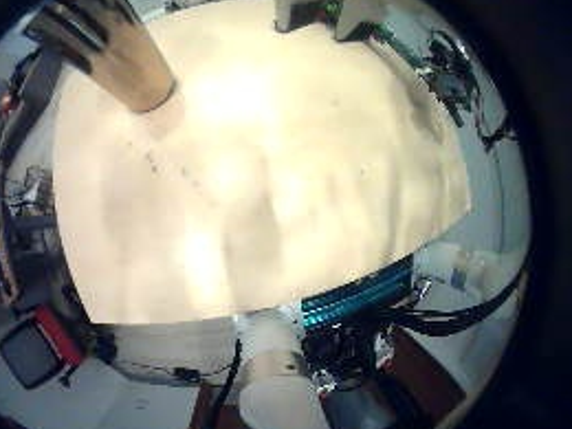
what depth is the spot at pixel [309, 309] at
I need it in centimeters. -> Approx. 33.0cm
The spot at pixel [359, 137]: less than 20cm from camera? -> No
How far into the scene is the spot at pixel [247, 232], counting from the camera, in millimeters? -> Approx. 241mm
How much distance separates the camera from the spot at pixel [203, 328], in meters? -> Approx. 0.826m
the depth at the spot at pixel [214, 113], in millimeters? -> Approx. 225mm
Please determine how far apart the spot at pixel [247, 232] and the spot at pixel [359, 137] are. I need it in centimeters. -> Approx. 26.0cm
